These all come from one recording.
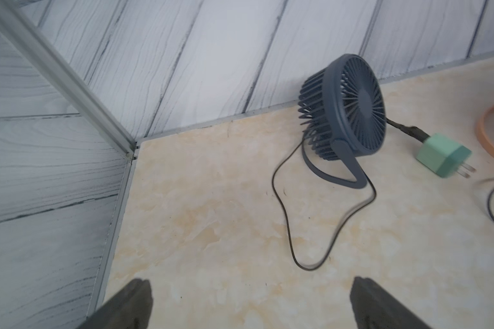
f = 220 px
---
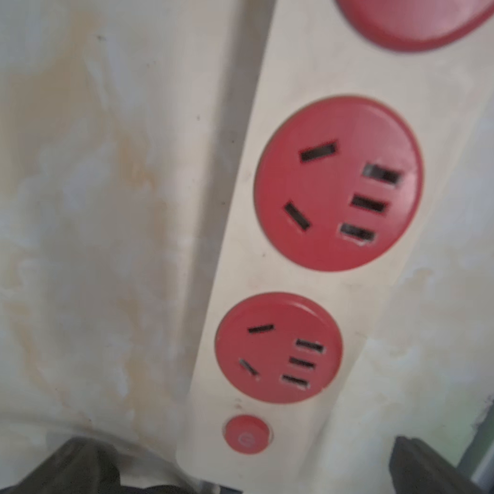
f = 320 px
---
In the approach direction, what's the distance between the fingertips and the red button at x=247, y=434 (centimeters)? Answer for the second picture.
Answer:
0.9 cm
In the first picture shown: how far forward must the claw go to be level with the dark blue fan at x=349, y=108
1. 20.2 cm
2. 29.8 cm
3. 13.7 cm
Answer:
1
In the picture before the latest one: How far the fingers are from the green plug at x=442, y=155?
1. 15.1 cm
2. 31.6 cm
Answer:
2
